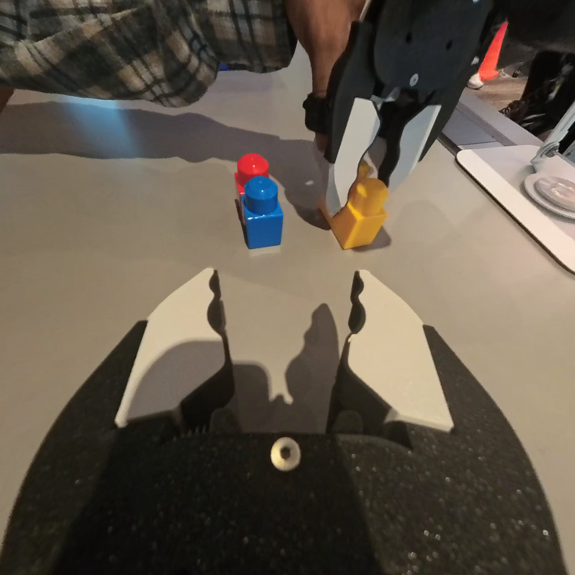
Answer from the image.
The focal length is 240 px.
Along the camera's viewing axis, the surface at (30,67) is 7.6 inches out.
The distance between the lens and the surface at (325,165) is 8.8 inches.
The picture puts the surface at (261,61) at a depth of 8.0 inches.
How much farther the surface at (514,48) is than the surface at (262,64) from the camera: 65.4 inches.
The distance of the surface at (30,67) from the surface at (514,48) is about 121.1 inches.
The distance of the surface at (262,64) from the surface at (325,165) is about 3.9 inches.
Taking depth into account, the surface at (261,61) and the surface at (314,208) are 5.1 inches apart.
